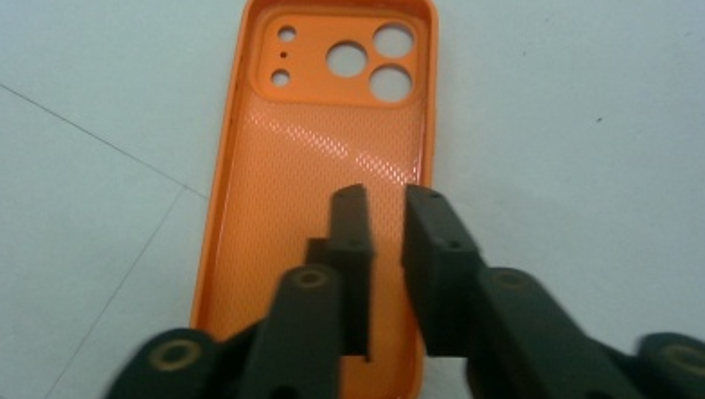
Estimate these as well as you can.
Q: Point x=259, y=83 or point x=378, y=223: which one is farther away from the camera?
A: Point x=259, y=83.
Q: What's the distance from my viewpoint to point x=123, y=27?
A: ~169 millimetres.
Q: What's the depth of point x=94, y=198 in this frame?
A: ~150 millimetres.
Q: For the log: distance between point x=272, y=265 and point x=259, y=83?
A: ~73 millimetres.
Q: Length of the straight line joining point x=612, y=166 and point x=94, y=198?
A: ~197 millimetres.
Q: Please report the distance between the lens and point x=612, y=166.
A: ~145 millimetres.
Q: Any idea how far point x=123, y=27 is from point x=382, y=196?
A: ~136 millimetres.
